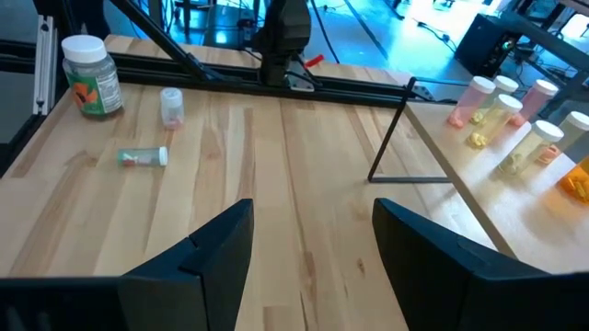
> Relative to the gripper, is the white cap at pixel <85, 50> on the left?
Yes.
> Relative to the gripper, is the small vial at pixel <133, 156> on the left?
Yes.
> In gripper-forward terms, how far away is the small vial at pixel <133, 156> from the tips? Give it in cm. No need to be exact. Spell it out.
Twenty-nine centimetres.
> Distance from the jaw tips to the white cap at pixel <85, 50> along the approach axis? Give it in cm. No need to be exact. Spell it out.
Thirty-three centimetres.
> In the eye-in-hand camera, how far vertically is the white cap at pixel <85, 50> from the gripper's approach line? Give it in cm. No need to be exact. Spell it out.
Up by six centimetres.
